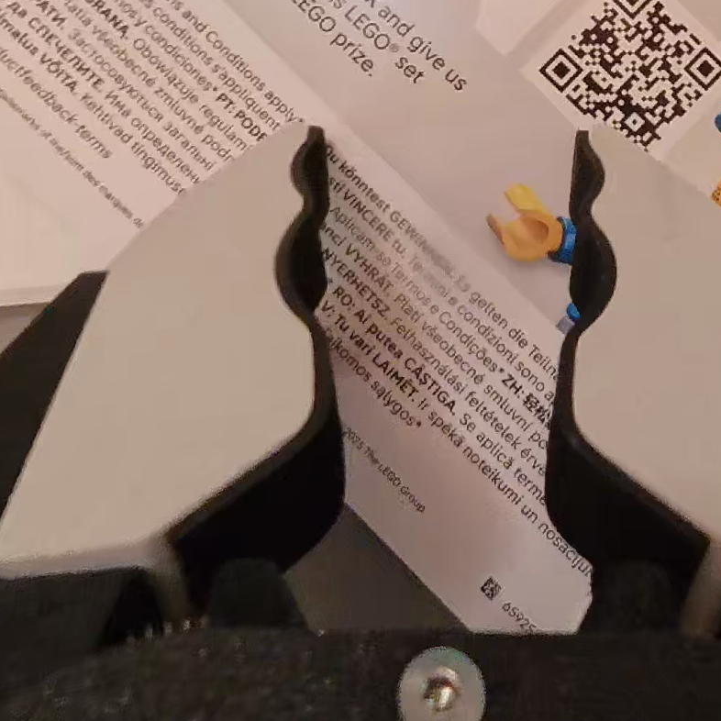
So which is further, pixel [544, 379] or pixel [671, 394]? pixel [544, 379]
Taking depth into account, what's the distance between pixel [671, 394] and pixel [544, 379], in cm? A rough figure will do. 7cm
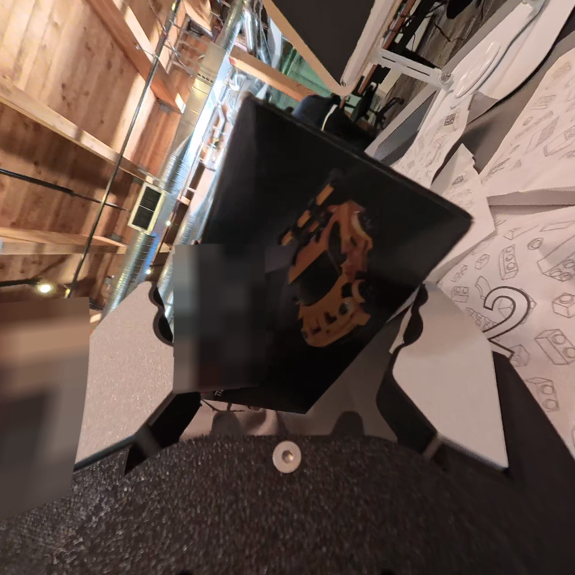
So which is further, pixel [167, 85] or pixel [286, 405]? pixel [167, 85]
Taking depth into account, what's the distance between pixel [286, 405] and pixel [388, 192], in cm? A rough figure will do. 13cm
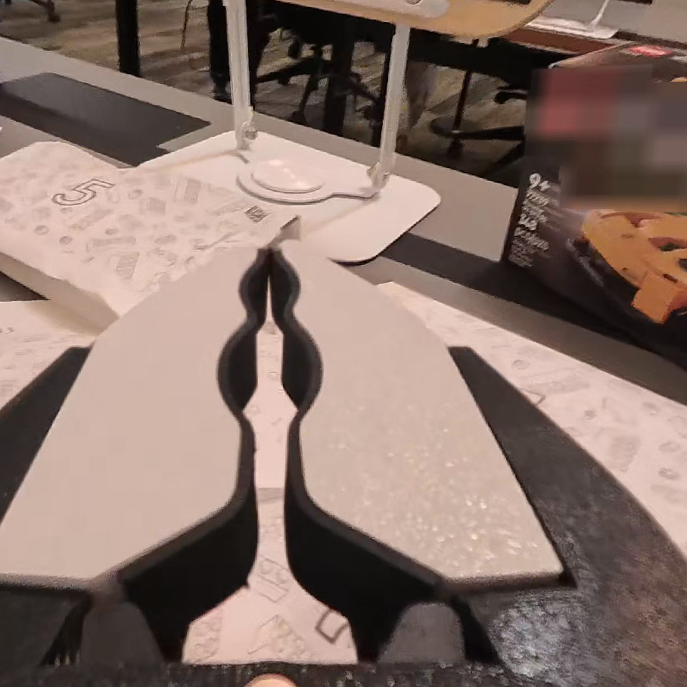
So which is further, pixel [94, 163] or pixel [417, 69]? pixel [417, 69]
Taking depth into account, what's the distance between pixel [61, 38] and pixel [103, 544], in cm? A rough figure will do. 421cm
